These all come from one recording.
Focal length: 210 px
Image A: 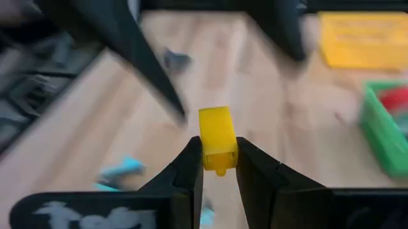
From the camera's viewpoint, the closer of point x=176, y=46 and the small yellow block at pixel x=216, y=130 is the small yellow block at pixel x=216, y=130.
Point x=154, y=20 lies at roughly 0.576m from the camera.
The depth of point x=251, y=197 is 0.087m.
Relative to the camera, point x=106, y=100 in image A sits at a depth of 0.351m.
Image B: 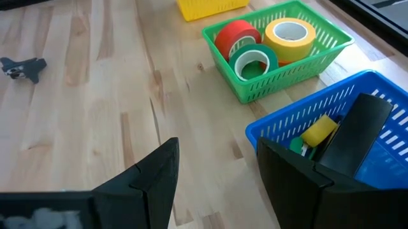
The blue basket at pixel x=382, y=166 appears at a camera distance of 0.205m.
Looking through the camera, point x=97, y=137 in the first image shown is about 0.295m away.
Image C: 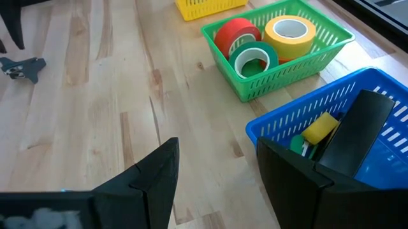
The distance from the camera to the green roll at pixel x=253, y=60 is 0.288m.
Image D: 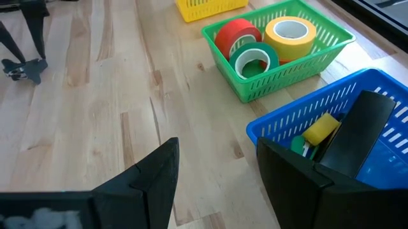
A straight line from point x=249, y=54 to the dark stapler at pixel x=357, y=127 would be 0.144m long.
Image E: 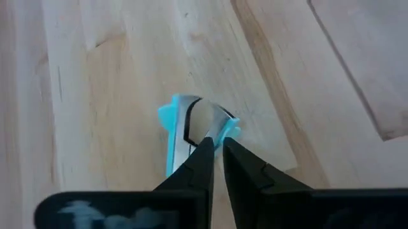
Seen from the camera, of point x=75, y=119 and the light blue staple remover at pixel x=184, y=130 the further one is point x=75, y=119.
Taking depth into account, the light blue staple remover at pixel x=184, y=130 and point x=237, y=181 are 0.042m apart.
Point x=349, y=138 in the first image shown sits 0.269m from the camera.
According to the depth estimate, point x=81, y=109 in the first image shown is 0.339m from the camera.
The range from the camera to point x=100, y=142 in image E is 0.163m.
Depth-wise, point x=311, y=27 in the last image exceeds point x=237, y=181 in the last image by 0.041m.
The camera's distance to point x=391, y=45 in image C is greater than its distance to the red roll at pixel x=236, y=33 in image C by 0.039m.
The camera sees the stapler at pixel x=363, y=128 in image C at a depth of 0.171m.
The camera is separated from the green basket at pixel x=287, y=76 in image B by 0.246m.
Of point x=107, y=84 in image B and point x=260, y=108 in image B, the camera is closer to point x=260, y=108 in image B.
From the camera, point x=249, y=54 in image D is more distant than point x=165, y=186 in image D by 0.185m.
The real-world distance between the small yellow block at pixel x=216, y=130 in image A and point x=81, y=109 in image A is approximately 0.312m.
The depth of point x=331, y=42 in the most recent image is 0.123m.
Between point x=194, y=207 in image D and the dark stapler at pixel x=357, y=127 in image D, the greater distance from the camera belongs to point x=194, y=207 in image D.
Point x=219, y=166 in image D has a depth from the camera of 0.223m.
